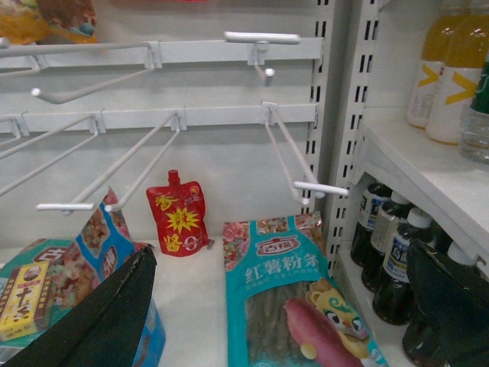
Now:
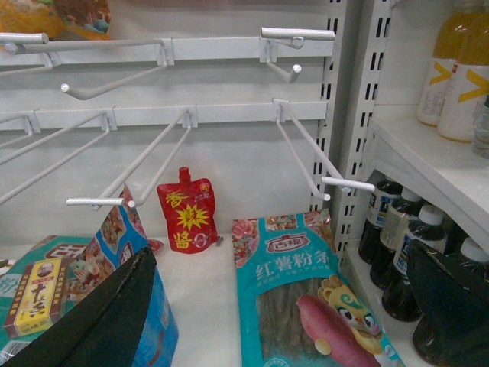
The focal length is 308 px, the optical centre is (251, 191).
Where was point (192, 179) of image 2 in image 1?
[182, 182]
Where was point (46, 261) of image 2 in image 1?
[33, 265]
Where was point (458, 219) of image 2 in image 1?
[443, 222]
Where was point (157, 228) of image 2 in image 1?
[147, 231]
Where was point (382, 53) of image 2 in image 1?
[371, 55]
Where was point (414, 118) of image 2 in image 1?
[404, 121]
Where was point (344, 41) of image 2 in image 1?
[333, 44]
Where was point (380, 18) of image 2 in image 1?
[369, 21]
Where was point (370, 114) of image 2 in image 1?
[360, 116]
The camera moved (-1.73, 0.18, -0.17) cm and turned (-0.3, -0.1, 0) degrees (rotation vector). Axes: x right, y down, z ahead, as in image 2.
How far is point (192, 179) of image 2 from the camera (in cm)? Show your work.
Match in image 1: (182, 182)
Lens distortion: small
With the camera's turn undone = (182, 182) rotated by (0.3, 0.1, 0) degrees = (183, 180)
Disparity in x = 183 - 192 = -9 px, too small to triangulate
Estimated depth ~ 58.0 cm
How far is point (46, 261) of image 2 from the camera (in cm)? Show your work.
Match in image 1: (33, 265)
Lens distortion: small
With the camera's turn undone = (33, 265) rotated by (0.3, 0.1, 0) degrees = (34, 263)
Disparity in x = 34 - 46 = -12 px
Pixels from centre = 34 - 251 = -217 px
Depth = (focal length * move right - pixels from centre * move ahead) / disparity = (308 * (-1.73) - (-217) * (-0.17)) / (-12) = (-532.84 - 36.89) / (-12) = -569.73 / (-12) = 47.5 cm
